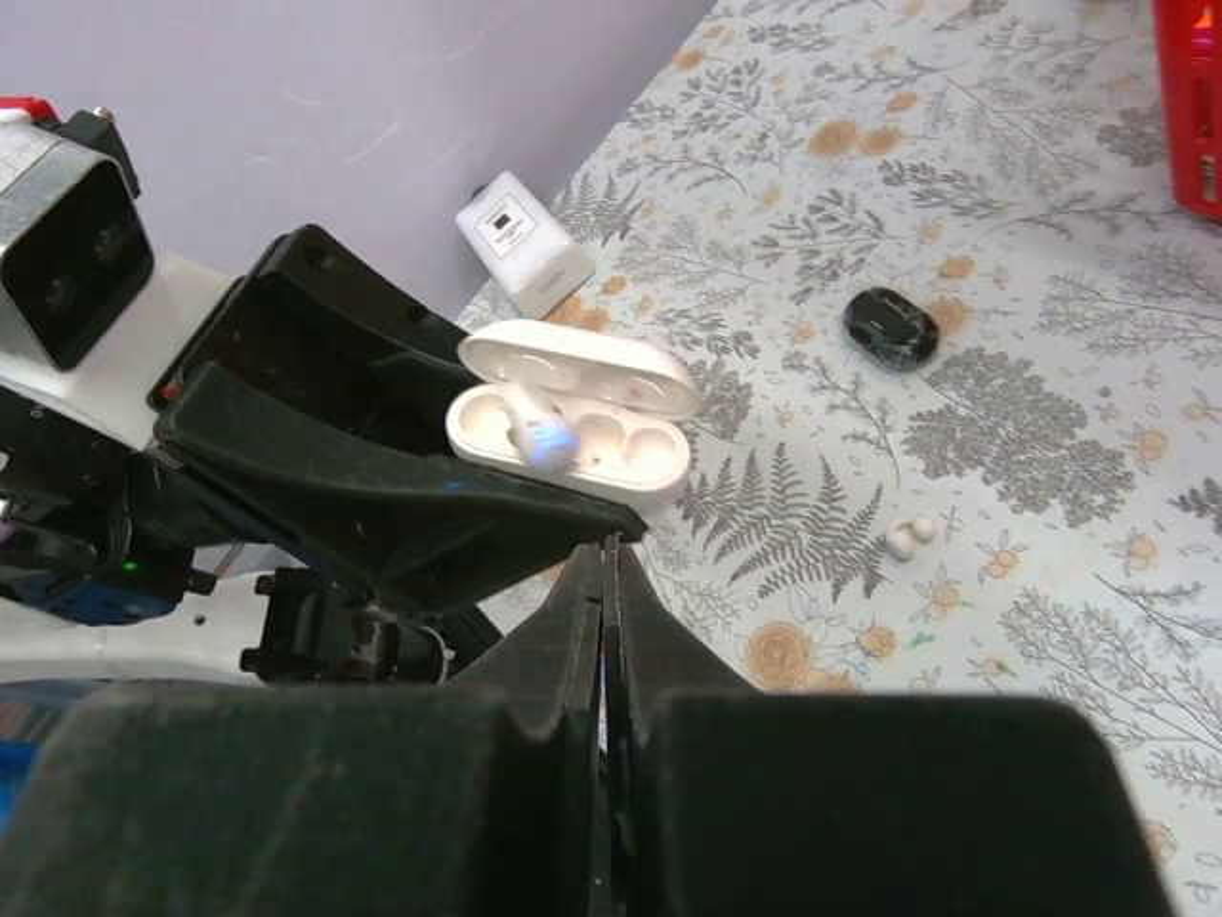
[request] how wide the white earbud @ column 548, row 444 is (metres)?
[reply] I'd estimate 0.013 meters.
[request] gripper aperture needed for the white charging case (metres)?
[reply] Close to 0.040 meters.
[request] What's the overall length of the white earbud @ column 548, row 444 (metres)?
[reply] Roughly 0.025 meters at its longest.
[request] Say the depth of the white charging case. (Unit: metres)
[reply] The depth is 0.196 meters.
